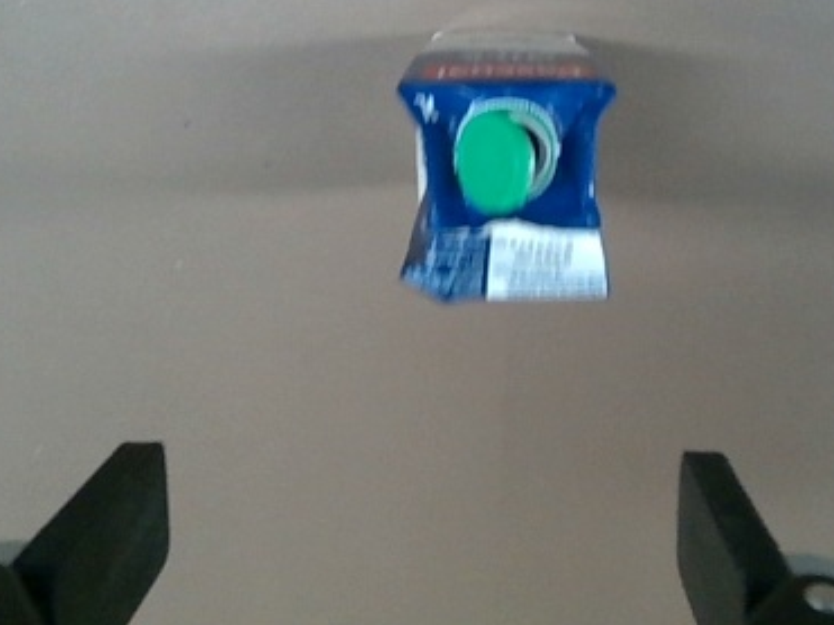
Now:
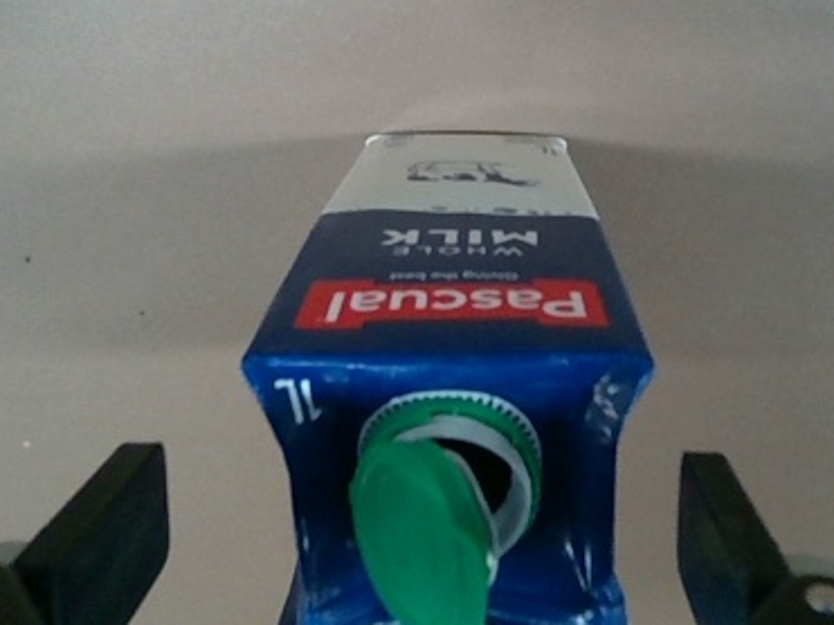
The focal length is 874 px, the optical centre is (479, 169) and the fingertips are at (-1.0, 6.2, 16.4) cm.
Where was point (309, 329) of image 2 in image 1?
[429, 79]
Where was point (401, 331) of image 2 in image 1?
[479, 81]
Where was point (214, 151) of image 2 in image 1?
[323, 43]
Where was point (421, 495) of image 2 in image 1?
[495, 132]
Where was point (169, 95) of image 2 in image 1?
[292, 3]
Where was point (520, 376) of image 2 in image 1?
[546, 97]
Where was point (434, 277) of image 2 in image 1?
[496, 64]
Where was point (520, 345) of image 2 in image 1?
[546, 83]
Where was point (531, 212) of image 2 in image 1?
[550, 50]
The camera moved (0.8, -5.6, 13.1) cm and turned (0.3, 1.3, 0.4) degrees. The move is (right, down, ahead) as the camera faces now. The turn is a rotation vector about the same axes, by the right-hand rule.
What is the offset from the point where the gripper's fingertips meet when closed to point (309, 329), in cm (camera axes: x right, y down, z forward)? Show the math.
Match in image 1: (429, 79)
Lens distortion: small
With the camera's turn undone = (429, 79) rotated by (-0.3, -1.3, -0.4) degrees = (408, 84)
Parallax in y = 84 - 329 = -245 px
Pixels from centre = 84 - 169 = -85 px
Depth = (focal length × move down - pixels from centre × move ahead) / parallax = (874 × (-5.6) - (-85) × 13.1) / (-245) = (-4894.4 - (-1113.5)) / (-245) = -3780.9 / (-245) = 15.4 cm
Right of the camera = (x - centre x) × depth / focal length = (309 - 479) × 15.4 / 874 = -3.0 cm
Down from the camera = (y - centre y) × depth / focal length = (329 - 169) × 15.4 / 874 = 2.8 cm
Offset = (right, down, depth) - fingertips = (-3.0, 2.8, 15.4) - (-1.0, 6.2, 16.4) = (-2.0, -3.4, -1.0) cm
Between the fingers? no
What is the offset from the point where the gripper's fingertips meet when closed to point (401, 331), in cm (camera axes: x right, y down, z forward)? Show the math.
Match in image 1: (479, 81)
Lens distortion: small
With the camera's turn undone = (479, 81) rotated by (-0.3, -1.3, -0.4) degrees = (459, 86)
Parallax in y = 86 - 331 = -245 px
Pixels from centre = 86 - 169 = -83 px
Depth = (focal length × move down - pixels from centre × move ahead) / parallax = (874 × (-5.6) - (-83) × 13.1) / (-245) = (-4894.4 - (-1087.3)) / (-245) = -3807.1 / (-245) = 15.5 cm
Right of the camera = (x - centre x) × depth / focal length = (401 - 479) × 15.5 / 874 = -1.4 cm
Down from the camera = (y - centre y) × depth / focal length = (331 - 169) × 15.5 / 874 = 2.9 cm
Offset = (right, down, depth) - fingertips = (-1.4, 2.9, 15.5) - (-1.0, 6.2, 16.4) = (-0.4, -3.3, -0.9) cm
Between the fingers? no
